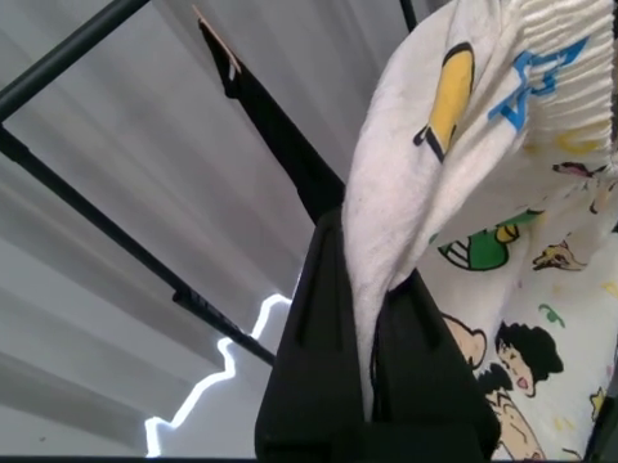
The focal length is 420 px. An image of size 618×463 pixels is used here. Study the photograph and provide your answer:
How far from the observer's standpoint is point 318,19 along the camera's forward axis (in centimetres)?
126.9

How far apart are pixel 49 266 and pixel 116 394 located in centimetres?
51.9

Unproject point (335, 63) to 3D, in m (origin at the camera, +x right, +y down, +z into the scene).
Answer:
(0.087, -0.555, 1.369)

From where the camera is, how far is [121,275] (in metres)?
1.22

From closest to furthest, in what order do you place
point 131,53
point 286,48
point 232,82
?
point 232,82 → point 131,53 → point 286,48

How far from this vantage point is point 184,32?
1051 millimetres

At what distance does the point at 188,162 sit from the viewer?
1.18 meters

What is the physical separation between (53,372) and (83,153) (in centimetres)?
64.0

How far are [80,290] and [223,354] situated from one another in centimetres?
57.6

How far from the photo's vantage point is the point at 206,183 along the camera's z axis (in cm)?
124.2

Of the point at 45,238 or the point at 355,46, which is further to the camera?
the point at 355,46

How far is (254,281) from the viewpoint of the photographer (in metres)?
1.51

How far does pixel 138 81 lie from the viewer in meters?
1.02

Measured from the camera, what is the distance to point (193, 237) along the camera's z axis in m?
1.30

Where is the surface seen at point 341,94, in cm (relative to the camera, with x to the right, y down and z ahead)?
(11.3, -47.3, 143.4)

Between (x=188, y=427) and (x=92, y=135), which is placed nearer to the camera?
(x=92, y=135)

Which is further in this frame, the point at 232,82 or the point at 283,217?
the point at 283,217

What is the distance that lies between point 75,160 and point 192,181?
0.31 m

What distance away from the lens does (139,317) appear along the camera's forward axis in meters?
1.28

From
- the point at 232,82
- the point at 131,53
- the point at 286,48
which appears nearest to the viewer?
the point at 232,82

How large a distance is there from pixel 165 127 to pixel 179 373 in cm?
85.7

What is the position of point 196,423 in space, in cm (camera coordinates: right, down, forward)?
(-38.4, 65.6, 141.1)

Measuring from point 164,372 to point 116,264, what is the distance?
457 mm
